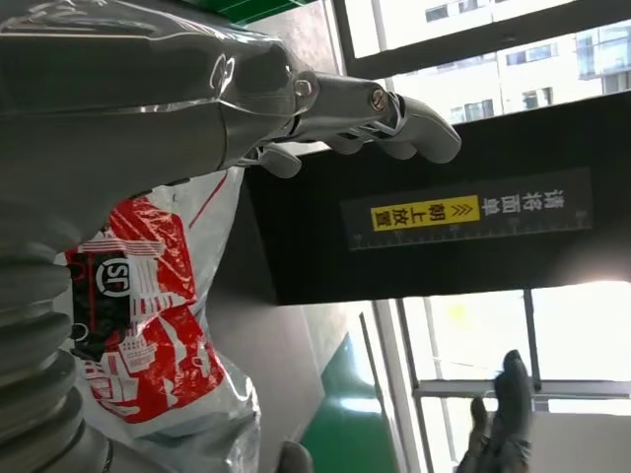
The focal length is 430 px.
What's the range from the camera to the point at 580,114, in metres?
0.323 metres.
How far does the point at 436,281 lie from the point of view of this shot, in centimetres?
40.4 centimetres.
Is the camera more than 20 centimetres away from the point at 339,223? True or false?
True.
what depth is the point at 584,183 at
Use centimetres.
33.5 centimetres.
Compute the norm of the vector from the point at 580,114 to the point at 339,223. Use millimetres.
229 millimetres.
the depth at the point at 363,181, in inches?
15.8 inches.
